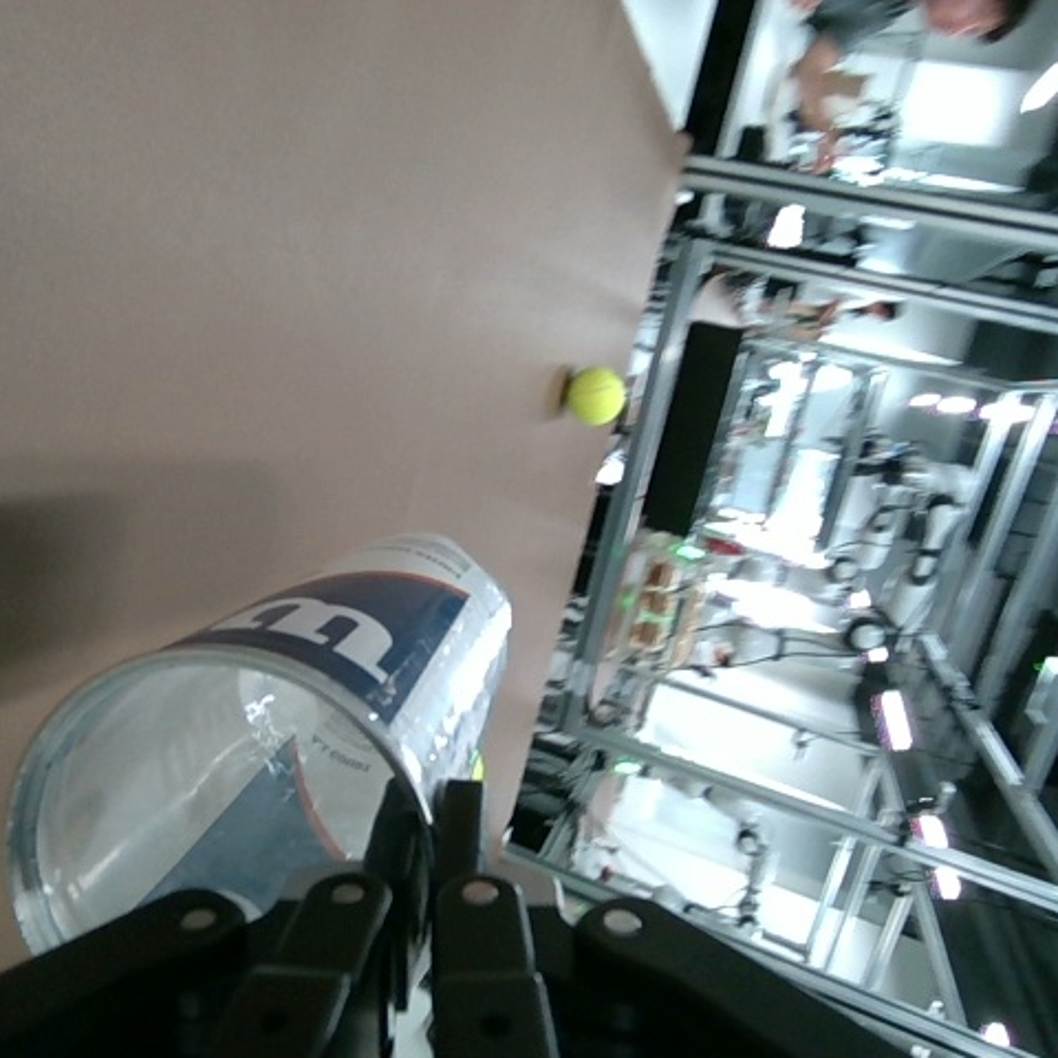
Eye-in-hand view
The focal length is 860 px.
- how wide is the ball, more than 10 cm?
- No
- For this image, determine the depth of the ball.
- ~98.7 cm
